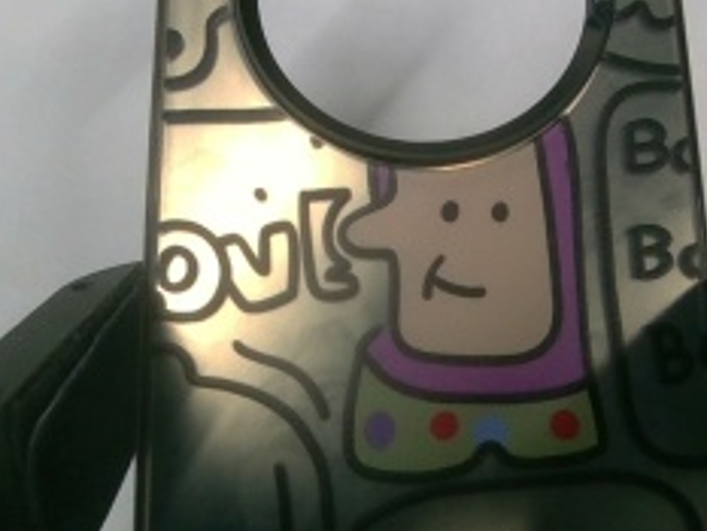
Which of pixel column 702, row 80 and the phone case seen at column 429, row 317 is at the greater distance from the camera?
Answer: Pixel column 702, row 80
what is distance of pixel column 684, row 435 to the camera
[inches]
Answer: 3.1 inches
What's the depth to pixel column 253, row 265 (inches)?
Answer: 3.3 inches
